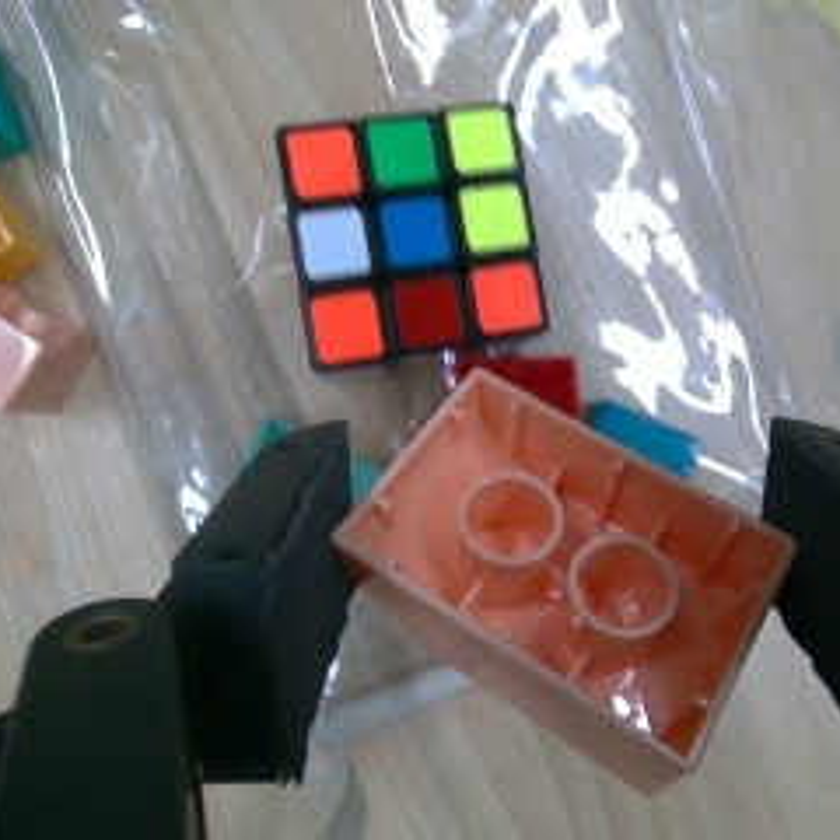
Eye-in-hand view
(1) Measure the width of the colourful puzzle cube near [411, 239] from the image. Measure in centimeters. No need to be exact.
Solution: It's about 5 centimetres across.
(2) Say the depth of the colourful puzzle cube near [411, 239]. Measure in centimeters. No need to be exact.
Solution: Around 17 centimetres.
